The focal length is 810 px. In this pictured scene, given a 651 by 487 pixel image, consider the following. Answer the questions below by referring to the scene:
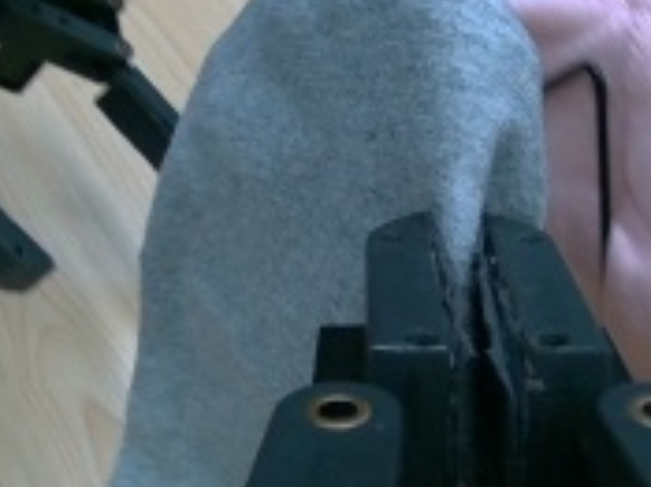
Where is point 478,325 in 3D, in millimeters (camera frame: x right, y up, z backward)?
(17, -9, -91)

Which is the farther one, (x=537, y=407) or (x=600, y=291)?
(x=600, y=291)

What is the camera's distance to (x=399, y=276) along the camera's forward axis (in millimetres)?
88

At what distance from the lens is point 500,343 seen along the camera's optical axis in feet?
0.273

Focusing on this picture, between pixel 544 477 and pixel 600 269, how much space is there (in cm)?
17.2

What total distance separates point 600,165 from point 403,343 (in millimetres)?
166

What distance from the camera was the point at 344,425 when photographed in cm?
6.8

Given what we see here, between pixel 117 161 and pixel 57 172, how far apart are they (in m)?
0.029

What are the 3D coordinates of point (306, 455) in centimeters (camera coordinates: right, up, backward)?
(-0.1, -1.7, -6.4)

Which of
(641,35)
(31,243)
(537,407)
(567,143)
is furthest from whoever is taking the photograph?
(31,243)

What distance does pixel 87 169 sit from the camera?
417mm

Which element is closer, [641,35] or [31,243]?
[641,35]

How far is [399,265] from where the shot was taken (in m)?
0.090

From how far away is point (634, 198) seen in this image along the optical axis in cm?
22.2

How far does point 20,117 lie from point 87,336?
0.146 m

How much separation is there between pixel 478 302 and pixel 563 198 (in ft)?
0.521

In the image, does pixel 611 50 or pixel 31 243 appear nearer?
pixel 611 50

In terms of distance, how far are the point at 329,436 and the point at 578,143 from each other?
7.24 inches

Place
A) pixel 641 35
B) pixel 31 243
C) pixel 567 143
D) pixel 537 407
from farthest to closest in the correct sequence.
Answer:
1. pixel 31 243
2. pixel 567 143
3. pixel 641 35
4. pixel 537 407

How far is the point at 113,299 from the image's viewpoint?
14.51 inches

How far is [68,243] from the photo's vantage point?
38.7 cm

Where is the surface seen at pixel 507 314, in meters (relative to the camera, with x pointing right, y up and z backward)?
(0.019, -0.007, -0.083)

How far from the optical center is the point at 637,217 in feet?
0.734
